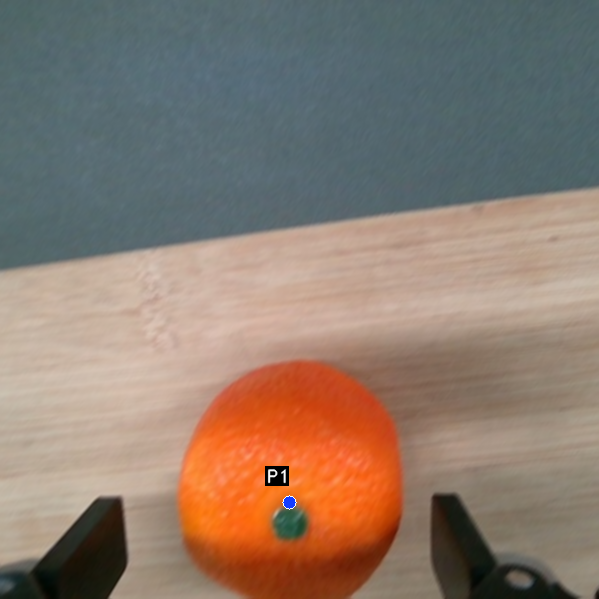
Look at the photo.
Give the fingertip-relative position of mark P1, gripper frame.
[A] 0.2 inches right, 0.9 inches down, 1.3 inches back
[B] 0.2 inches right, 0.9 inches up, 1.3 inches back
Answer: B
